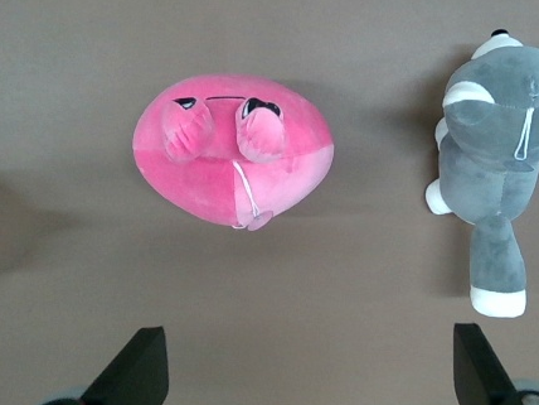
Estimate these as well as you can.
Q1. Where do I need to move, side to side and up and down, to be pointing at the small plush at pixel (234, 148)?
A1. 74 mm to the left, 39 mm up

Q2. remaining TCP advance to the small plush at pixel (234, 148)?
A2. 236 mm

